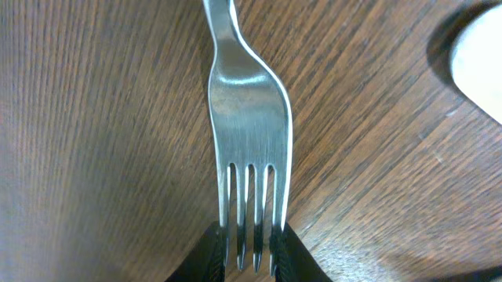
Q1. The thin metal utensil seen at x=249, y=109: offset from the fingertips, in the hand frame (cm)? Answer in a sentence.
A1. To bring the fingertips to the thin metal utensil seen at x=249, y=109, the gripper must move 0.0 centimeters right, 4.7 centimeters up and 0.4 centimeters forward.

